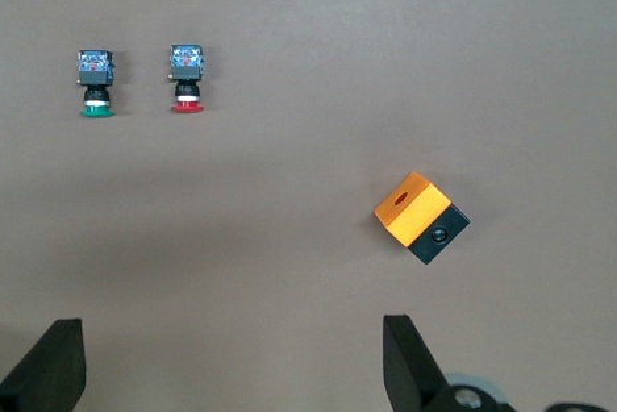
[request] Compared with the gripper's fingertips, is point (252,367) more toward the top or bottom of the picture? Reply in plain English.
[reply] Point (252,367) is nearer the bottom of the picture than the gripper's fingertips.
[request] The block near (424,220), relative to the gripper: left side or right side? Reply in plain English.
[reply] I'm going with right.
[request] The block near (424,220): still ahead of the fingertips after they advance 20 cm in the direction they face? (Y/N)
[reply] Y
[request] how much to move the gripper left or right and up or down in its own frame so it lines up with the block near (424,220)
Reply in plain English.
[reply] You'd move 19.0 cm to the right and 7.7 cm down.
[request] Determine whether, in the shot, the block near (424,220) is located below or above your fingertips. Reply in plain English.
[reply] In the shot, the block near (424,220) is above the fingertips.
